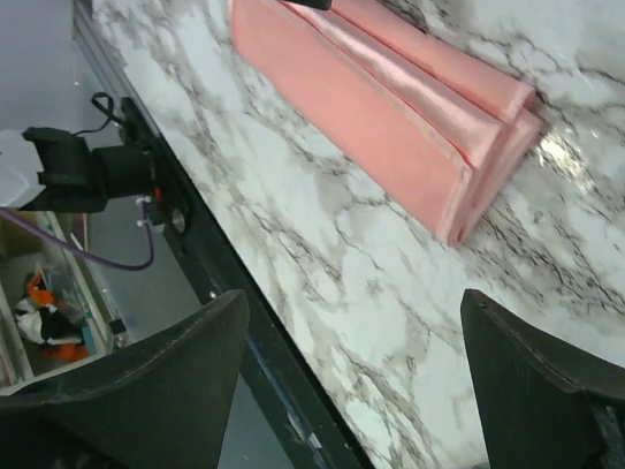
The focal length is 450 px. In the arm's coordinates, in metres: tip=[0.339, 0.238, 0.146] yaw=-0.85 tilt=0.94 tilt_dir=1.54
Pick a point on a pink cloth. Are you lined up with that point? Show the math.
Pink cloth: pixel (435, 123)
Going straight down, the gripper lands at: (531, 227)
Offset right in the picture ≈ -0.044 m
Offset up in the picture ≈ 0.052 m
Picture right, in the arm's axes = (cos(yaw), sin(yaw)) = (cos(-0.85), sin(-0.85)) = (0.660, -0.751)
Picture up, in the arm's axes = (-sin(yaw), cos(yaw)) = (0.751, 0.660)
Move = offset right * picture right + offset up * picture up = -0.044 * (0.660, -0.751) + 0.052 * (0.751, 0.660) = (0.010, 0.067) m
Target = tip + move = (0.339, 0.238) + (0.010, 0.067) = (0.349, 0.305) m
Distance to move = sqrt(0.010^2 + 0.067^2) = 0.068 m
Lined up (within 0.02 m)? 0.068 >= 0.02, so no
